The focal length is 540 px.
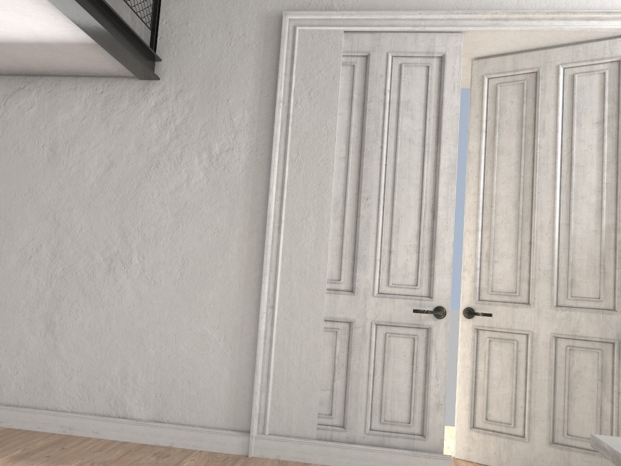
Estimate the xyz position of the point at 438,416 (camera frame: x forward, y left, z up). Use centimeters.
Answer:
(331, -79, -110)

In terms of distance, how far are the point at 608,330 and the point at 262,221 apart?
225 centimetres

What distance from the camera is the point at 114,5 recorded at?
3865 mm

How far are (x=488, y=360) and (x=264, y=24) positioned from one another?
275 centimetres

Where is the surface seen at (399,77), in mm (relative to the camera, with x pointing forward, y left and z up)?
(3573, -590, 1060)

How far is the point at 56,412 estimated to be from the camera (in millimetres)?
3608

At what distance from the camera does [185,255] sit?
3.61 m

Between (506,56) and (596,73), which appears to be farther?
(506,56)

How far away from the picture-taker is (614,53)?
3426mm

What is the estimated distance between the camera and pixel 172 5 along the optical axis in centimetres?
380

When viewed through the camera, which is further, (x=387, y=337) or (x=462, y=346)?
(x=462, y=346)

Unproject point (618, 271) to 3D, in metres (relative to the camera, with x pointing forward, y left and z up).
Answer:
(3.28, -1.88, -0.21)

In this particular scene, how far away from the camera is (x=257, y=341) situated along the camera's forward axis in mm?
3488

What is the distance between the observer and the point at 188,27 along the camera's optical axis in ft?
12.4

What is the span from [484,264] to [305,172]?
139cm

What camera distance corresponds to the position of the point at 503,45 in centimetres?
369

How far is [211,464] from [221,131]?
6.95ft

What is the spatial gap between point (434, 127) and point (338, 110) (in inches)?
25.3

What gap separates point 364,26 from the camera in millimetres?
3584

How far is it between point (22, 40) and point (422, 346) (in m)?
3.11

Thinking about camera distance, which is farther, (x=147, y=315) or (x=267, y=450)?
(x=147, y=315)
